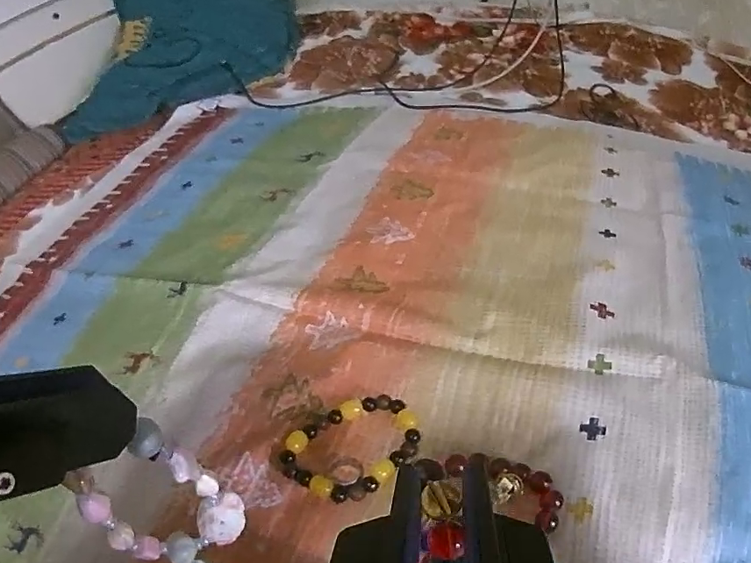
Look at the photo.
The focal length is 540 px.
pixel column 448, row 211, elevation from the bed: 0 cm
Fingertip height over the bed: 16 cm
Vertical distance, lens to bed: 28 cm
